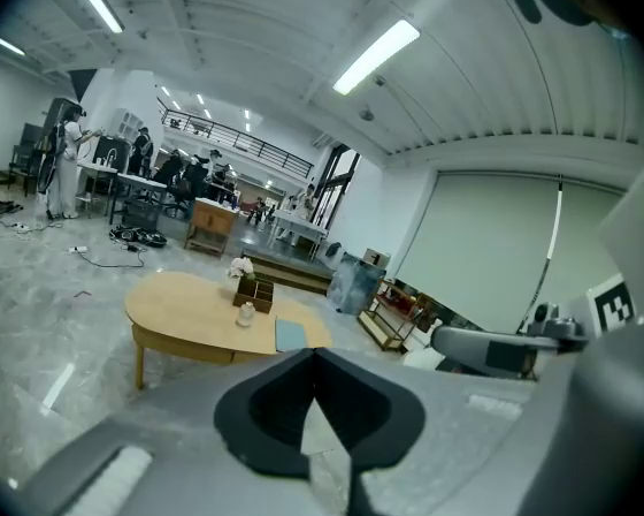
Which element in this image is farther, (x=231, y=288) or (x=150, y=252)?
(x=150, y=252)

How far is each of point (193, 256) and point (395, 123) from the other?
3.323m

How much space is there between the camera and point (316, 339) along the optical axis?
80.8 centimetres

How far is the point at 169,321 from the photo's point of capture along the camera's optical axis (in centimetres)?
46.9

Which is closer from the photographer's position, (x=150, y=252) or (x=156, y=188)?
(x=150, y=252)

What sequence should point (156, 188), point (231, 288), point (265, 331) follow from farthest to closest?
1. point (156, 188)
2. point (231, 288)
3. point (265, 331)

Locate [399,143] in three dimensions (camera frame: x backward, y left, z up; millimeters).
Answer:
(-2445, -1293, 1860)

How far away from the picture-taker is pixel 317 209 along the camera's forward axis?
5.821 m

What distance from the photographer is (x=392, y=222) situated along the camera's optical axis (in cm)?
259.0

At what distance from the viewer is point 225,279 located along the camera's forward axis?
1839 millimetres

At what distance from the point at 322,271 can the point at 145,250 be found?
265.1cm

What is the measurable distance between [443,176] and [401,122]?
37.79 inches

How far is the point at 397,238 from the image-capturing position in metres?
2.439

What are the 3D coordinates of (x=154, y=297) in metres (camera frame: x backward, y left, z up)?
(-0.526, 0.687, -0.166)

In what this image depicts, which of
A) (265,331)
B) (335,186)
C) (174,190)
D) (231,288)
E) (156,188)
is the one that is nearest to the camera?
(265,331)

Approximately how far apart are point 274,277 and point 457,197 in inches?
106.47

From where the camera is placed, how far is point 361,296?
2.339 m

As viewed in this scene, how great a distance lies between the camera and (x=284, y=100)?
2065 millimetres

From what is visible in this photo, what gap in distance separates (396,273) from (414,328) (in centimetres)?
87.6

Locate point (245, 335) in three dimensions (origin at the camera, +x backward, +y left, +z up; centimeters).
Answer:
(-61.7, 30.0, -31.1)

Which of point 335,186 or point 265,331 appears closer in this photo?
point 265,331

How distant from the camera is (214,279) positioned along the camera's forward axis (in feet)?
5.652

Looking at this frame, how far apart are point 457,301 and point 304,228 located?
2.923 meters
